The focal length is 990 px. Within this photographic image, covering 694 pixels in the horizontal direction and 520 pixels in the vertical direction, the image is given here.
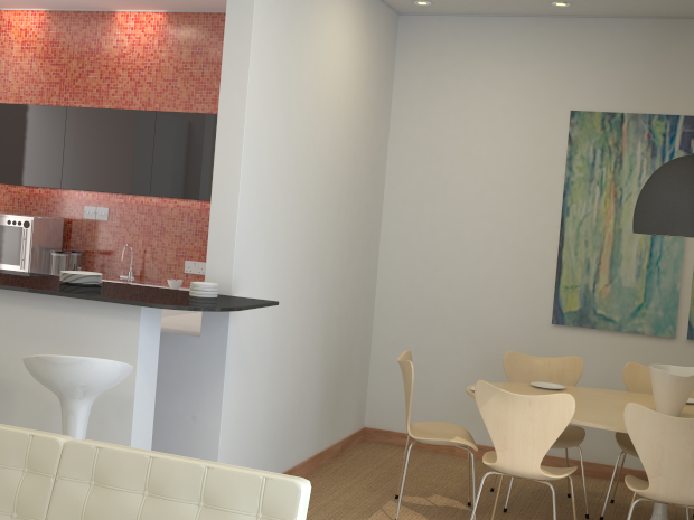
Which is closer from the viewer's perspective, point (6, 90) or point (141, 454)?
point (141, 454)

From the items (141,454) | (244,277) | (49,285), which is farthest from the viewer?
(244,277)

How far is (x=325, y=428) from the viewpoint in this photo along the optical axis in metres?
6.63

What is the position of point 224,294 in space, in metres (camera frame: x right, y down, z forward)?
(-0.63, 0.18, 5.08)

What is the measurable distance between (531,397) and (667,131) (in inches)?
107

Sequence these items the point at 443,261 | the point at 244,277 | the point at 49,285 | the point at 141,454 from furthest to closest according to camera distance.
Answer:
the point at 443,261 → the point at 244,277 → the point at 49,285 → the point at 141,454

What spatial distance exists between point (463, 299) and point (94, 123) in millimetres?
3201

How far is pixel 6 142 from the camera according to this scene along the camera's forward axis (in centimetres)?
806

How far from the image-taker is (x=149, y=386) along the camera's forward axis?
15.3 feet

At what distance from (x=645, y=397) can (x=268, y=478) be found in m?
3.79

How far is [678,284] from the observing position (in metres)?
6.69

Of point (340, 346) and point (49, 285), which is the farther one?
point (340, 346)

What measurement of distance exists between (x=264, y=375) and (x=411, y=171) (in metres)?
2.36

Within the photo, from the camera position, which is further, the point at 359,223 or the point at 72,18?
the point at 72,18

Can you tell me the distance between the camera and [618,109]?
6.82 metres

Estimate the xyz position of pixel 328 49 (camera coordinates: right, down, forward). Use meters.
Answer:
(-0.11, -1.28, 6.03)

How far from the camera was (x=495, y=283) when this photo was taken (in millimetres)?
7122

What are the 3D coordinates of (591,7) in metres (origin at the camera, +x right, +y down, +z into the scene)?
(1.64, -1.70, 6.61)

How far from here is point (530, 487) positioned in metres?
6.51

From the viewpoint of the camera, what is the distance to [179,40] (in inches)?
312

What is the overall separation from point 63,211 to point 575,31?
4385mm

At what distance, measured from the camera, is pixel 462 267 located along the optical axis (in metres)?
7.20

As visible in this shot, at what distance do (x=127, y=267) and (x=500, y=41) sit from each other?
3.49 metres
